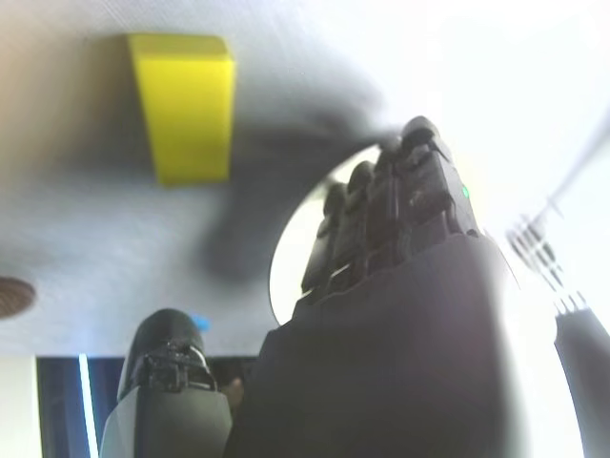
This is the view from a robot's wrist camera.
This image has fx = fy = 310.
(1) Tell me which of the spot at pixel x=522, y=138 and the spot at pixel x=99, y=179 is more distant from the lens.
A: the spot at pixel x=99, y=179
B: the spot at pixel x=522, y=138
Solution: B
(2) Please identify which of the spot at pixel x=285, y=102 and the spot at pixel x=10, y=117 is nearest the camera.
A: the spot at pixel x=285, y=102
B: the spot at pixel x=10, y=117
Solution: B
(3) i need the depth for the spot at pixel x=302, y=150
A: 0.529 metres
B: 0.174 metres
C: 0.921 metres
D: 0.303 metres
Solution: B
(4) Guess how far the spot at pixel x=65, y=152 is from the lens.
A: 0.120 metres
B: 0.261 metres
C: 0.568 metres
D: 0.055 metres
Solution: A
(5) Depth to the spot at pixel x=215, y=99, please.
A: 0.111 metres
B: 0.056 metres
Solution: A
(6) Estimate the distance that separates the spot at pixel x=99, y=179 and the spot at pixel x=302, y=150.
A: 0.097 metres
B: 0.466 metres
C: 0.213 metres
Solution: A
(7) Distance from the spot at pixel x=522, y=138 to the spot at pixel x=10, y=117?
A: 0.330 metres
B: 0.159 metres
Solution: A
